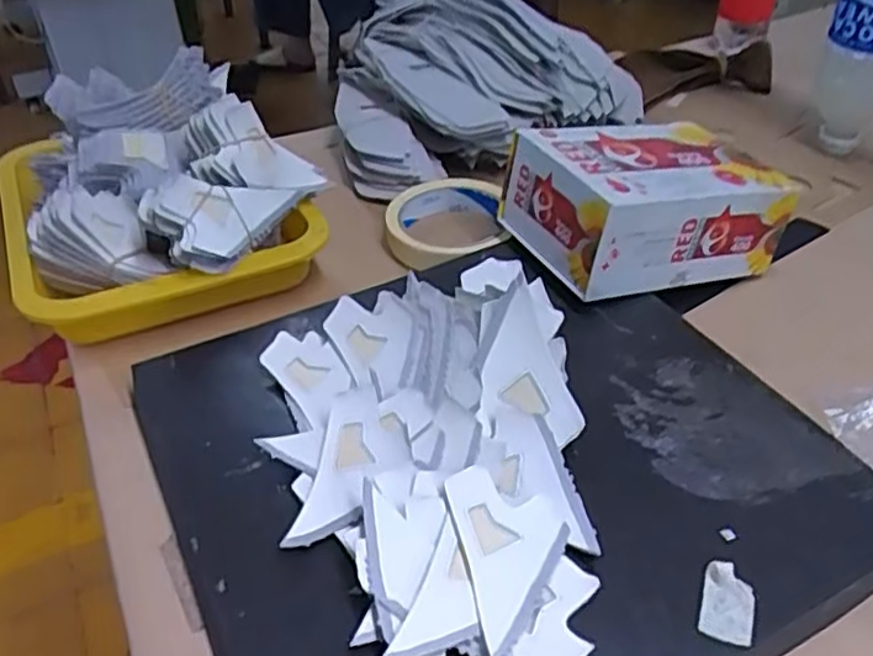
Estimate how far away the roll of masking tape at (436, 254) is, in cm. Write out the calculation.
Opposite edges: (384, 233), (500, 199)
Actual span ≈ 8.9 cm
Span in pixels = √((500 − 384)² + (233 − 199)²) = 121 px
Focal length ≈ 780 px
Depth = focal length × actual span / span in pixels = 780 × 8.9 / 121 = 57.4 cm
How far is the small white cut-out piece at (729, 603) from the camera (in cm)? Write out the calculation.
Opposite edges: (726, 561), (726, 643)
Actual span ≈ 3.4 cm
Span in pixels = 643 − 561 = 82 px
Depth = focal length × actual span / span in pixels = 780 × 3.4 / 82 = 32.3 cm
